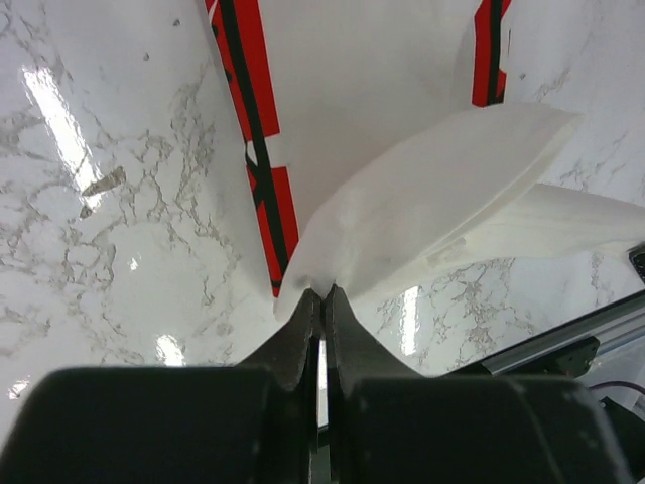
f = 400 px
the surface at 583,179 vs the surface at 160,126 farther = the surface at 583,179
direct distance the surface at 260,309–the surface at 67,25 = 20.5 centimeters
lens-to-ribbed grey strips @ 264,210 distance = ribbed grey strips not visible
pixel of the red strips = 270,202
